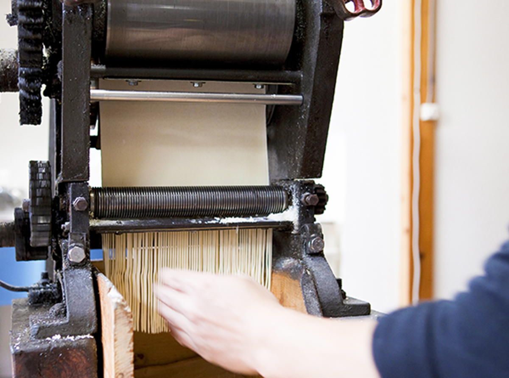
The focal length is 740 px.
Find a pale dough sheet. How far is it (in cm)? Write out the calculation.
Pixel: (181, 138)
Edge pixels: (101, 135), (265, 141)
Apparent size = √((265 - 101)² + (141 - 135)²) = 164 px
True size ≈ 24.2 cm
Depth = focal length · true size / apparent size = 740 · 24.2 / 164 = 109.2 cm
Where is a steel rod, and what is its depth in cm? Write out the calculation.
Pixel: (195, 97)
Edge pixels: (90, 94), (302, 100)
Apparent size = √((302 - 90)² + (100 - 94)²) = 212 px
True size ≈ 28.7 cm
Depth = focal length · true size / apparent size = 740 · 28.7 / 212 = 100.2 cm
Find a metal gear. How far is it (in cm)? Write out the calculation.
Pixel: (40, 204)
Edge pixels: (40, 161), (40, 246)
Apparent size = 246 - 161 = 85 px
True size ≈ 10.7 cm
Depth = focal length · true size / apparent size = 740 · 10.7 / 85 = 93.2 cm
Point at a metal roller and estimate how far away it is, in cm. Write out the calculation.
Pixel: (186, 201)
Edge pixels: (91, 202), (287, 199)
Apparent size = √((287 - 91)² + (202 - 199)²) = 196 px
True size ≈ 26.7 cm
Depth = focal length · true size / apparent size = 740 · 26.7 / 196 = 100.8 cm
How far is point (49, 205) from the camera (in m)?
0.937
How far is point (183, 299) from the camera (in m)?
0.833
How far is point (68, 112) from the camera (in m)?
0.927
